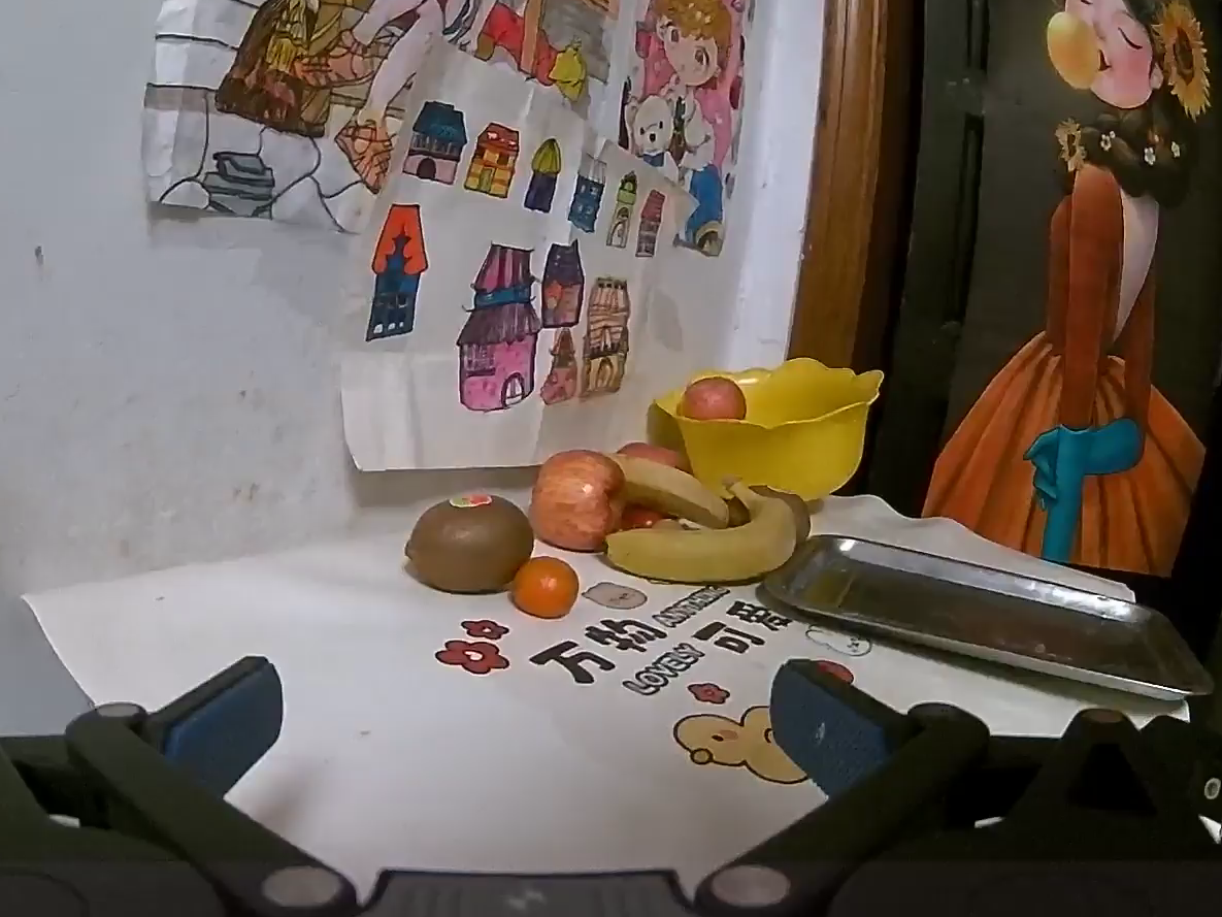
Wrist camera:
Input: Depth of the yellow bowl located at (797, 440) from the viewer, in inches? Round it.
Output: 25 in
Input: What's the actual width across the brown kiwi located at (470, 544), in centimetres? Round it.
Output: 7 cm
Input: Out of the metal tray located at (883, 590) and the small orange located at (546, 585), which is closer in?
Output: the small orange
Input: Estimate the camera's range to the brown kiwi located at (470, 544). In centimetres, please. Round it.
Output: 39 cm
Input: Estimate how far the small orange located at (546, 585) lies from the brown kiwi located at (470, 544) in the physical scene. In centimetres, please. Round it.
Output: 4 cm
